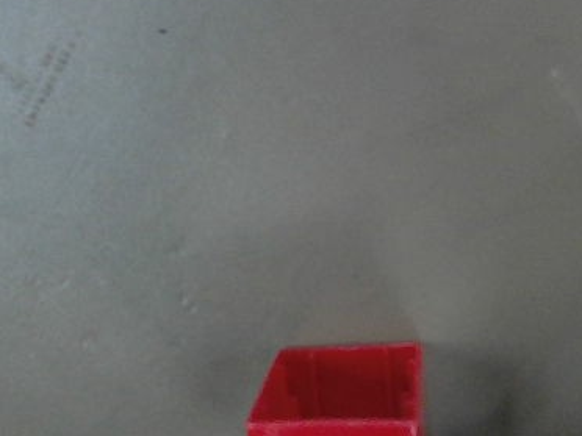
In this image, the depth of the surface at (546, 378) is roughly 14.8 cm.
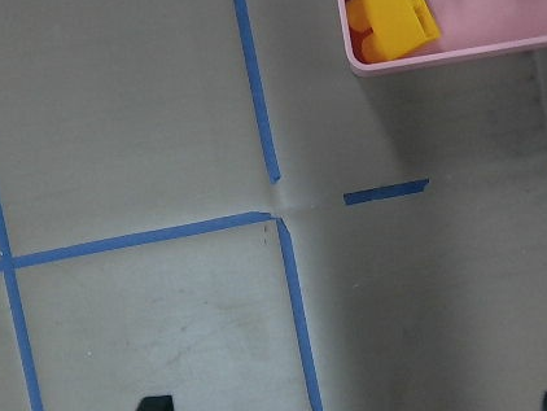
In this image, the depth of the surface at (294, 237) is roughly 51.7 cm.
